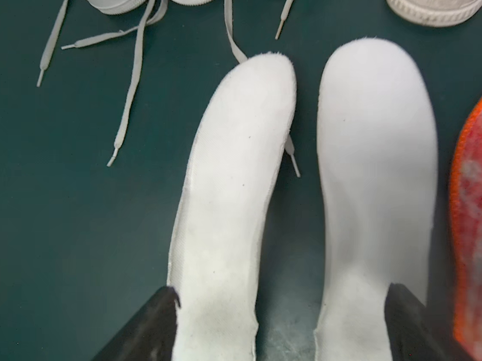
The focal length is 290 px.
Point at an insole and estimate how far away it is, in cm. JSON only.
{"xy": [374, 121], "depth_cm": 20.8}
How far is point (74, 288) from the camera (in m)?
0.247
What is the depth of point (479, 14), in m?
0.235
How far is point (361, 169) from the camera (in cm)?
20.1
